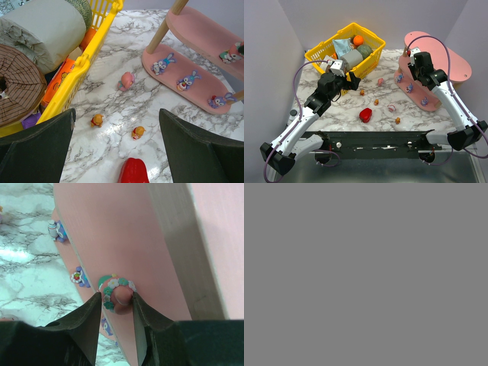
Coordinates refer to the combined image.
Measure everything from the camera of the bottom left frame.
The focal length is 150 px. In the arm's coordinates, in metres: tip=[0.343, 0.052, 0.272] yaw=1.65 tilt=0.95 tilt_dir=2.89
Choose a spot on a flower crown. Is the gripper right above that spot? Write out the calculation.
Flower crown: at (119, 295)
Spot straight below the gripper: (116, 294)
Offset right in the image ≈ 0.004 m
Offset up in the image ≈ 0.000 m
Image right, in the arm's axes = (cos(yaw), sin(yaw)) = (cos(1.65), sin(1.65)) = (-0.079, 0.997)
Image up, in the arm's axes = (-sin(yaw), cos(yaw)) = (-0.997, -0.079)
Move = offset right × image right + offset up × image up = 0.004 × (-0.079, 0.997) + 0.000 × (-0.997, -0.079) = (0.000, 0.004) m
Target = tip + move = (0.343, 0.052) + (0.000, 0.004) = (0.343, 0.056) m
Length of the move = √(0.000² + 0.004²) = 0.004 m
Lined up (within 0.02 m)? 0.004 < 0.02, so yes
